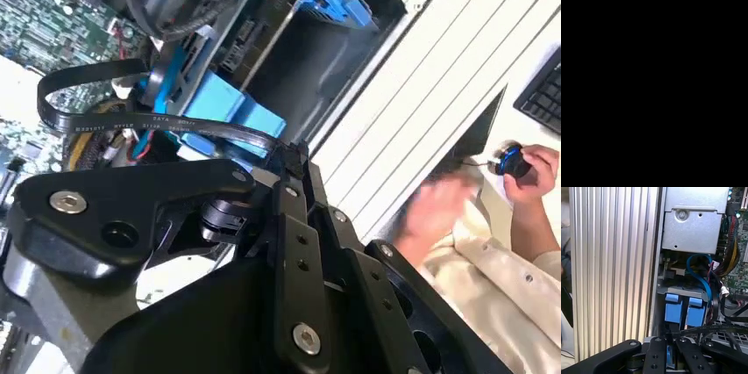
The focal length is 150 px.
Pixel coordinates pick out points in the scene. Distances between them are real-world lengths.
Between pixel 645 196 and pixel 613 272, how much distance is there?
0.20 m

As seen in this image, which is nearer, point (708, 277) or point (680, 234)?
point (680, 234)

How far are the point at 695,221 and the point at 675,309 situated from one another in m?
0.11

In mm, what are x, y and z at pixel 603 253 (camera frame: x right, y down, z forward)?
(-132, -69, 397)

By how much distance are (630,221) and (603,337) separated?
33.2cm

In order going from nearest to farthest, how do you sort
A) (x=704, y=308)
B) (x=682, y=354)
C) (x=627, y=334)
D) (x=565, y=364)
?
(x=682, y=354) → (x=704, y=308) → (x=627, y=334) → (x=565, y=364)

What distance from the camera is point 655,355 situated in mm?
92

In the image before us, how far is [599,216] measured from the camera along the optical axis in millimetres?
382

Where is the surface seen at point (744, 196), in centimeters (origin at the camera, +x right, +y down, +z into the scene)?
(15.4, -14.4, 26.3)

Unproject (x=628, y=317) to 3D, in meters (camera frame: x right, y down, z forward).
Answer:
(-0.070, 0.100, 0.414)

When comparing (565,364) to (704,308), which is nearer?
(704,308)

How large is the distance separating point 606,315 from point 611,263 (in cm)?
14.9

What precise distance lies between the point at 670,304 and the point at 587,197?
0.35m

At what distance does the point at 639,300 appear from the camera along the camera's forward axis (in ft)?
1.30

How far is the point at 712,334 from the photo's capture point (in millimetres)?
277

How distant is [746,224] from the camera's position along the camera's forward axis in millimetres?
279

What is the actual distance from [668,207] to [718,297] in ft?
0.49

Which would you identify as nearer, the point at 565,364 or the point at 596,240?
the point at 596,240

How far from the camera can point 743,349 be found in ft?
0.82

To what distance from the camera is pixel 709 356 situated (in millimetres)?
101

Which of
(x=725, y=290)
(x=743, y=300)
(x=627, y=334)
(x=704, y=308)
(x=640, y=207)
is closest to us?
(x=704, y=308)

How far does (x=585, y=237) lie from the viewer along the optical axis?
40.3 centimetres

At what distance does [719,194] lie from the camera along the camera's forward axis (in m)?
0.16
